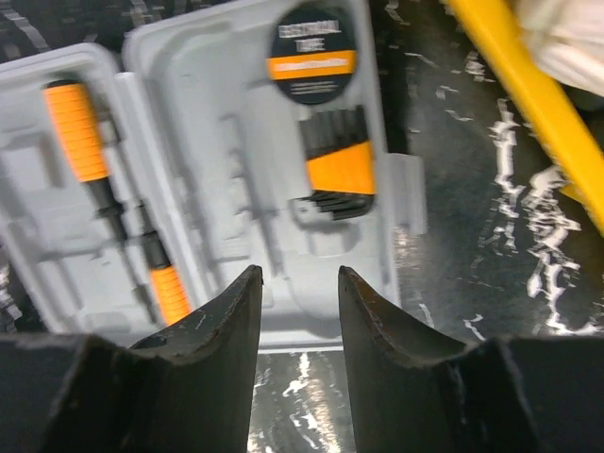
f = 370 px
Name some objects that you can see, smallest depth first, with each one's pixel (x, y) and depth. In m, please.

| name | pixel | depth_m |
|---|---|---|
| white cloth | [564, 38] | 0.105 |
| yellow plastic bin | [493, 26] | 0.126 |
| black round tape measure | [311, 59] | 0.179 |
| orange black hex key set | [338, 149] | 0.195 |
| orange black screwdriver | [72, 112] | 0.203 |
| gray plastic tool case | [212, 148] | 0.213 |
| orange black screwdriver | [165, 281] | 0.236 |

